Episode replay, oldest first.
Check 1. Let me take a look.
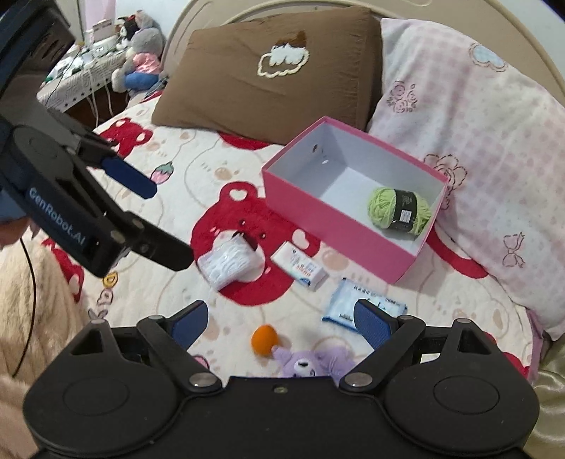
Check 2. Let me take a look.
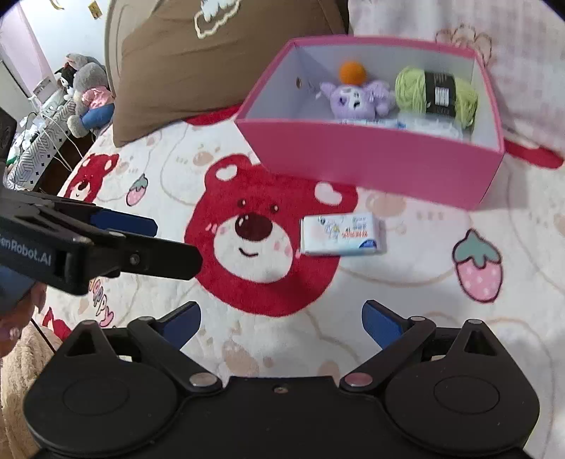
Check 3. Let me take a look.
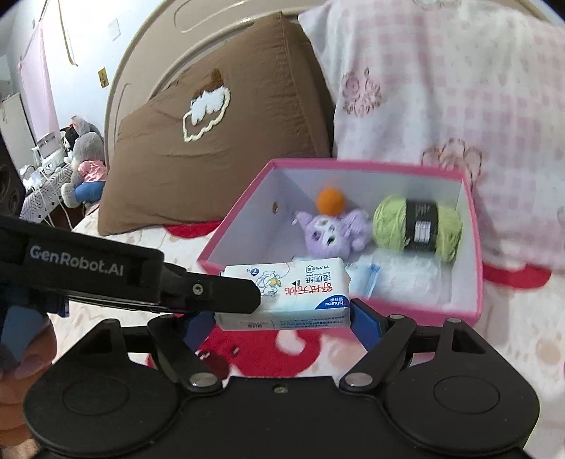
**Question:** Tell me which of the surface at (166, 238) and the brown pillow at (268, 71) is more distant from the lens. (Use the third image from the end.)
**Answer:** the brown pillow at (268, 71)

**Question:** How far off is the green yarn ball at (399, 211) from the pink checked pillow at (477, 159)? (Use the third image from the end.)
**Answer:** 19.4 cm

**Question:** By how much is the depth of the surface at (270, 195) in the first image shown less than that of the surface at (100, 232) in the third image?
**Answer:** 14.0 cm

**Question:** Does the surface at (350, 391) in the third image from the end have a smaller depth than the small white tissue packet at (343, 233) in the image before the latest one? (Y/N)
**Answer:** Y

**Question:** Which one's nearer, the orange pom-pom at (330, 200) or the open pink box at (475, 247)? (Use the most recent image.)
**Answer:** the open pink box

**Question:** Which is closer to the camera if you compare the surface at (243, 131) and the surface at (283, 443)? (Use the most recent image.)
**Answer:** the surface at (283, 443)

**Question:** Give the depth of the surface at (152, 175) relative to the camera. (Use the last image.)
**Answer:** 51.7 cm

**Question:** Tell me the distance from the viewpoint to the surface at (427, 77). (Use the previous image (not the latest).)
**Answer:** 25.3 cm

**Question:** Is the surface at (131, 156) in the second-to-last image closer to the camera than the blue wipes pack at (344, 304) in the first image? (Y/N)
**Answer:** N

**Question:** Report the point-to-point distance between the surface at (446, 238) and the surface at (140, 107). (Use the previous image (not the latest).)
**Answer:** 66.2 cm

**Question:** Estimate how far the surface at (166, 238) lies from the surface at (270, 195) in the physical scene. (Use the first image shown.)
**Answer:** 34.9 cm

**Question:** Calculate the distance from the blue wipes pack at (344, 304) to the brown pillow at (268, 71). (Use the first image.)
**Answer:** 54.3 cm

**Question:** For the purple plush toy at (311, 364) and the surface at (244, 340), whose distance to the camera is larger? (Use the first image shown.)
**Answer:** the surface at (244, 340)

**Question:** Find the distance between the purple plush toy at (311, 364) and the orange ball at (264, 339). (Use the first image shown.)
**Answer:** 7.3 cm

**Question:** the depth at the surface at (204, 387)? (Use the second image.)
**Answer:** 5.3 cm

